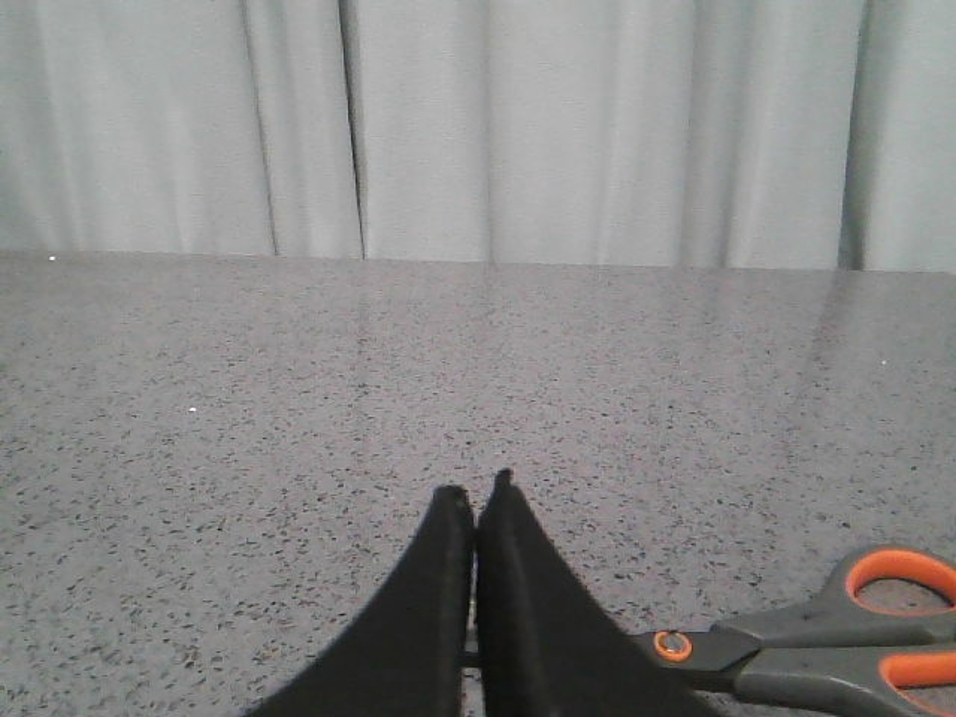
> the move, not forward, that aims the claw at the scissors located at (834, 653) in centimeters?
Right by 10.3 cm, down by 9.0 cm.
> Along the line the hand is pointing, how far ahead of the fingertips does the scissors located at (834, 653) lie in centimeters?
6.8 cm.
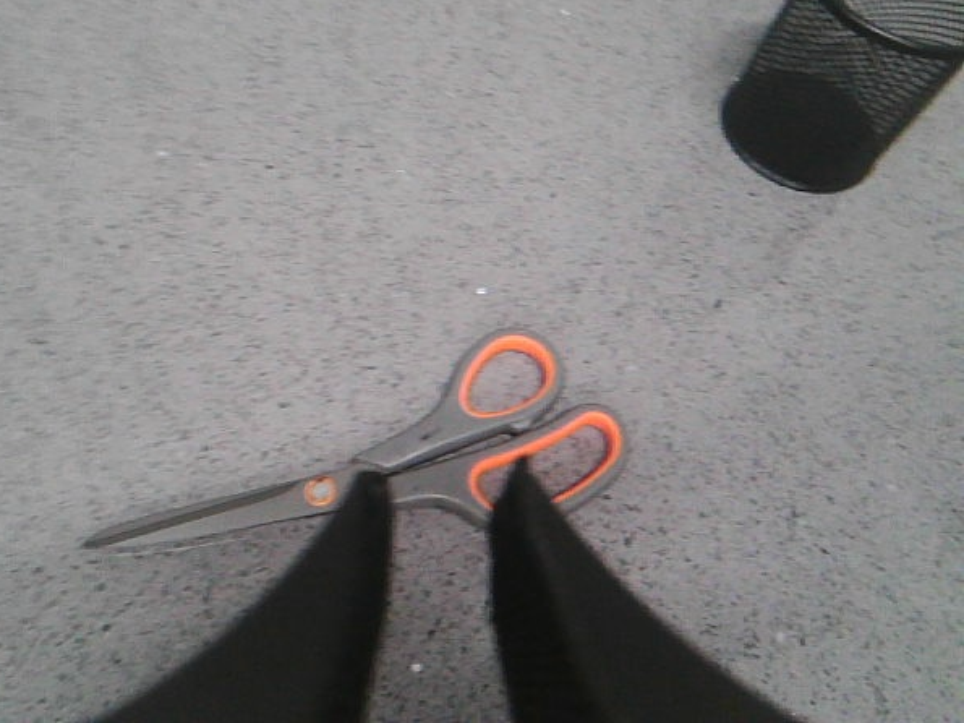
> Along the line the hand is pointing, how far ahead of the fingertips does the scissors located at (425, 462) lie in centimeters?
16.7 cm.
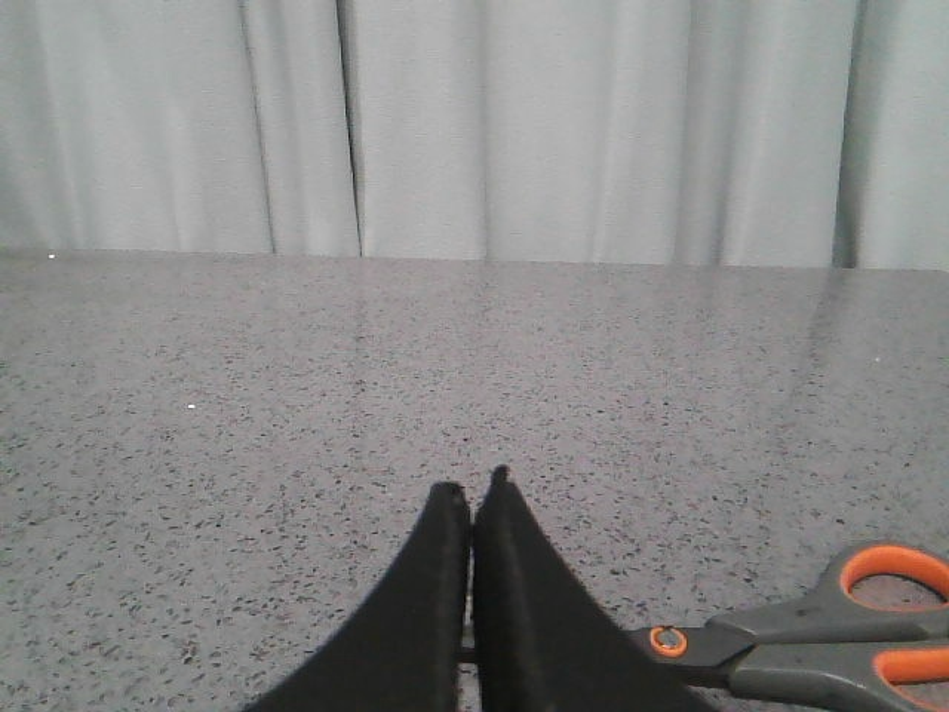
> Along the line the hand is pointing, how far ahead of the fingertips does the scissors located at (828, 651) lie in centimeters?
6.7 cm.
